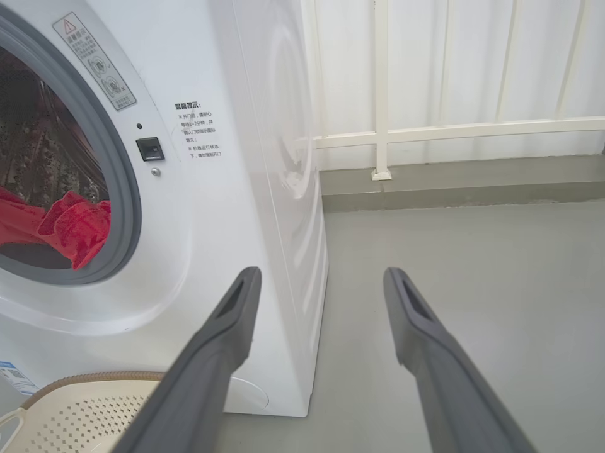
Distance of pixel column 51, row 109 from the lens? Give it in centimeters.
~67.7 centimeters.
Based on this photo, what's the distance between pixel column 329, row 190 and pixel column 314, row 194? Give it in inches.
~21.4 inches.
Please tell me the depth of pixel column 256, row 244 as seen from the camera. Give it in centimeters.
~32.1 centimeters.
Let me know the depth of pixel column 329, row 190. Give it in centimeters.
~117.6 centimeters.
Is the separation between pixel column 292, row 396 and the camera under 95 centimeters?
Yep.
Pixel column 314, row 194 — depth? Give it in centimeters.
~64.2 centimeters.
